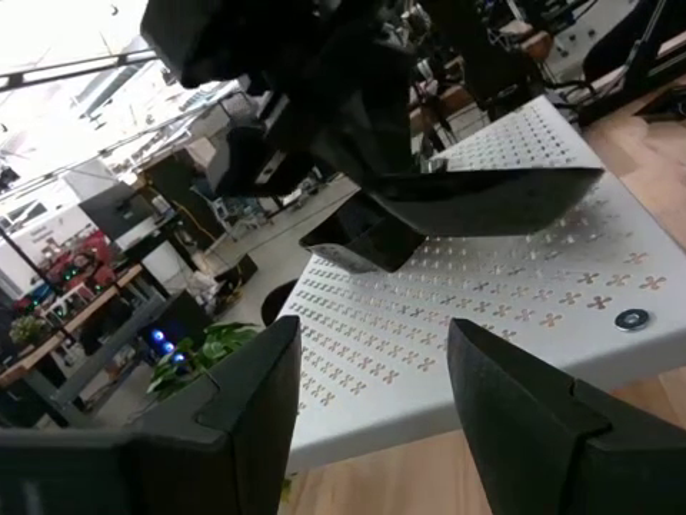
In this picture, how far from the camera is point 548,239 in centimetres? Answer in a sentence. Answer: The camera is 23.8 cm from point 548,239.
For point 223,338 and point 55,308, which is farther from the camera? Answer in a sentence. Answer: Point 55,308 is more distant.
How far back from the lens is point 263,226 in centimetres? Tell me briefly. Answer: Looks like 491.1 cm.
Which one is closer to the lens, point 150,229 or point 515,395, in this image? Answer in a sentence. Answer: That would be point 515,395.
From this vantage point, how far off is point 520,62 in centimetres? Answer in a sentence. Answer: The camera is 62.3 cm from point 520,62.
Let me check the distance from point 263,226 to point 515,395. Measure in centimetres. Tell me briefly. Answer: Roughly 492.6 cm in a straight line.
